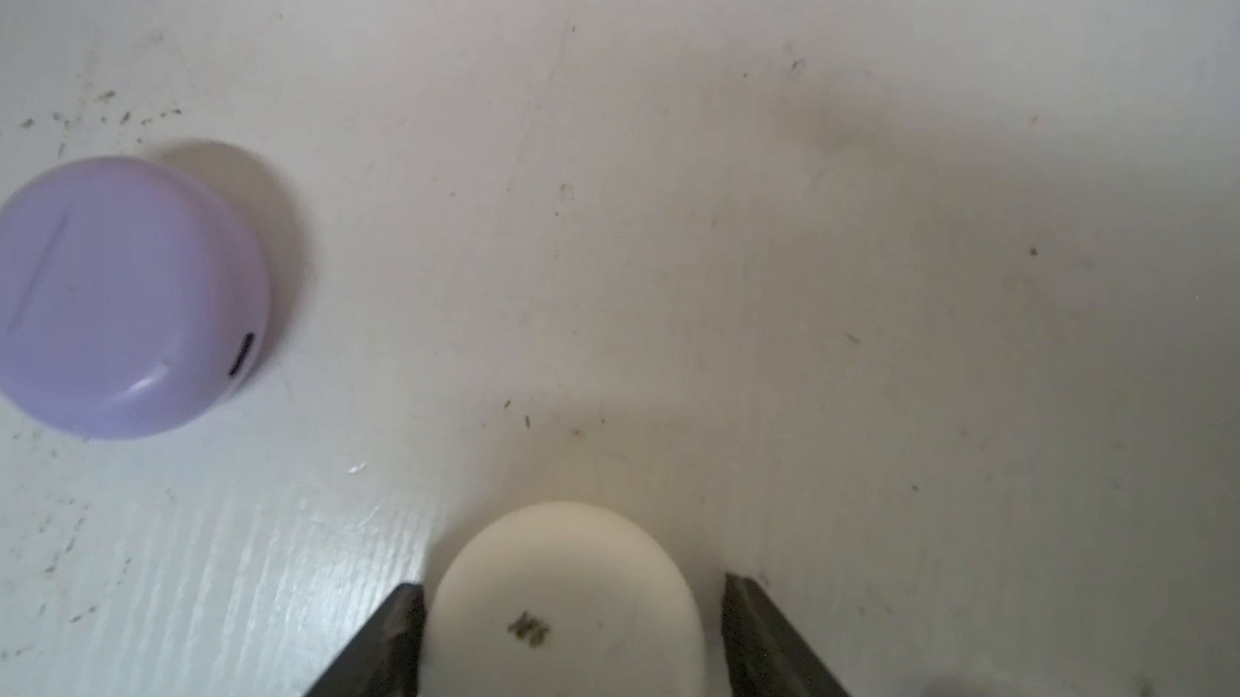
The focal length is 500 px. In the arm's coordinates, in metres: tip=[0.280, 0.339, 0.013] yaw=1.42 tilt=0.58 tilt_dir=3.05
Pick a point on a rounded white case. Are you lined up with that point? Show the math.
Rounded white case: at (562, 649)
Going straight down, the gripper lands at: (571, 613)
Gap right in the image ~ 0.000 m
Gap up in the image ~ 0.001 m
Image right, in the arm's axes = (cos(yaw), sin(yaw)) = (cos(1.42), sin(1.42)) = (0.150, 0.989)
Image up, in the arm's axes = (-sin(yaw), cos(yaw)) = (-0.989, 0.150)
Move = gap right * image right + gap up * image up = 0.000 * (0.150, 0.989) + 0.001 * (-0.989, 0.150) = (-0.001, 0.000) m
Target = tip + move = (0.280, 0.339) + (-0.001, 0.000) = (0.279, 0.339) m
Length of the move = sqrt((-0.001)**2 + 0.000**2) = 0.001 m
Lined up (within 0.02 m)? 0.001 < 0.02, so yes
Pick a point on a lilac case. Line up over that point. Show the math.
Lilac case: at (116, 294)
Going straight down, the gripper lands at: (571, 613)
Gap right in the image ~ -0.079 m
Gap up in the image ~ 0.054 m
Image right, in the arm's axes = (cos(yaw), sin(yaw)) = (cos(1.42), sin(1.42)) = (0.150, 0.989)
Image up, in the arm's axes = (-sin(yaw), cos(yaw)) = (-0.989, 0.150)
Move = gap right * image right + gap up * image up = -0.079 * (0.150, 0.989) + 0.054 * (-0.989, 0.150) = (-0.065, -0.070) m
Target = tip + move = (0.280, 0.339) + (-0.065, -0.070) = (0.215, 0.269) m
Length of the move = sqrt((-0.065)**2 + (-0.070)**2) = 0.096 m
Lined up before the move (within 0.02 m)? 0.096 >= 0.02, so no
